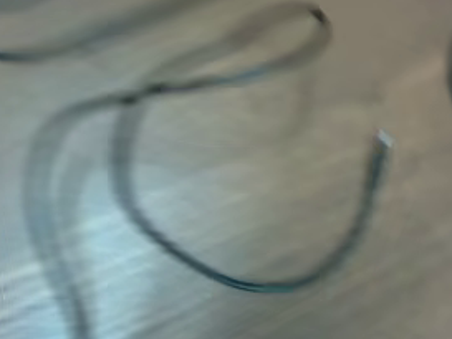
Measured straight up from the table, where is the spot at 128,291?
0.0 cm
